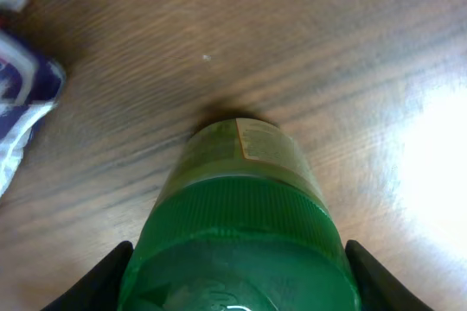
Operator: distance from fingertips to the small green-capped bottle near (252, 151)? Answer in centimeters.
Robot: 3.6 cm
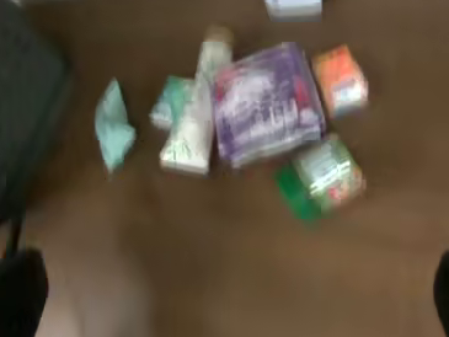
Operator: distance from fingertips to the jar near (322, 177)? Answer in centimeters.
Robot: 33.5 cm
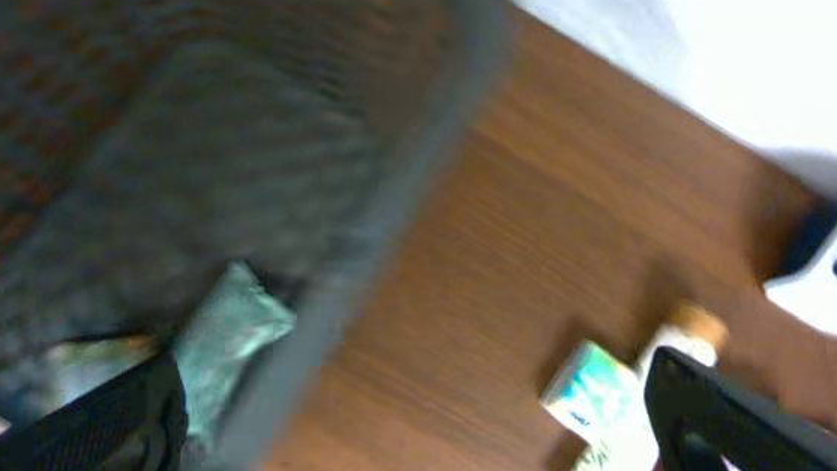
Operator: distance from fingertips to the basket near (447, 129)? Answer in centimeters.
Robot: 12.3 cm
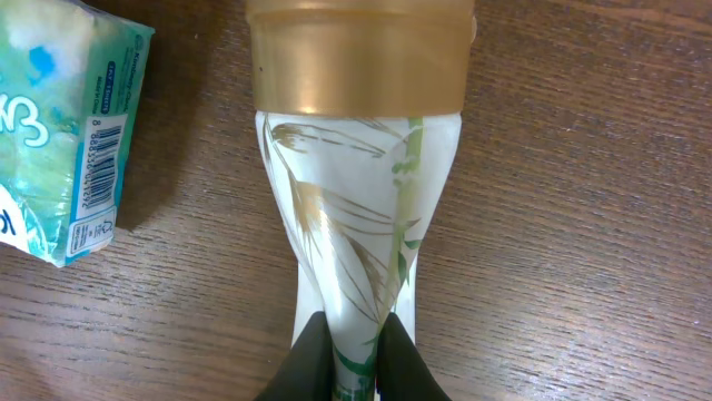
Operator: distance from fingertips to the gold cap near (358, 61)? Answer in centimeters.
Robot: 6.7 cm
